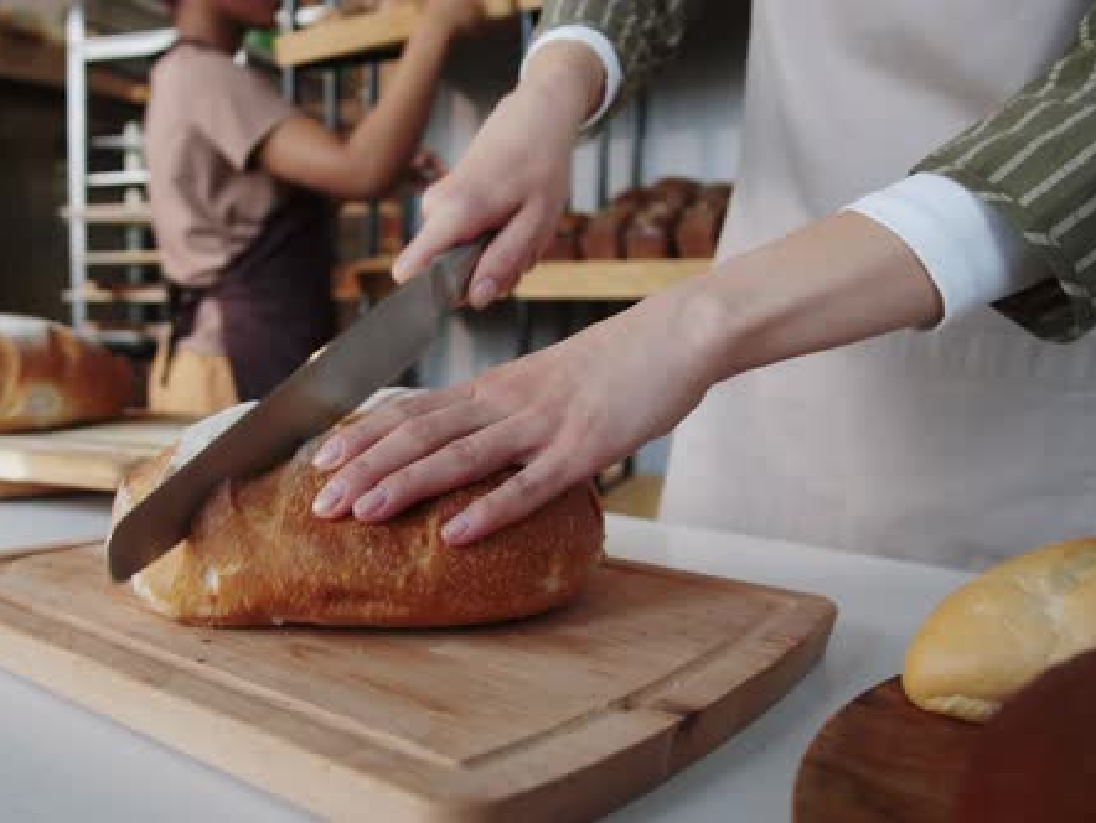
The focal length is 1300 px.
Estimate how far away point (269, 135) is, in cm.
158.0
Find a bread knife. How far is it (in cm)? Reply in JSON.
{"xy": [296, 407], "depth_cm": 66.0}
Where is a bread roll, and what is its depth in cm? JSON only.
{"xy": [353, 556], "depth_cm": 62.5}
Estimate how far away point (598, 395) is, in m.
0.618
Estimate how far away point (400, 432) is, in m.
0.636
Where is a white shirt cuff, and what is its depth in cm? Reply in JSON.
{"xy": [955, 241], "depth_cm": 59.2}
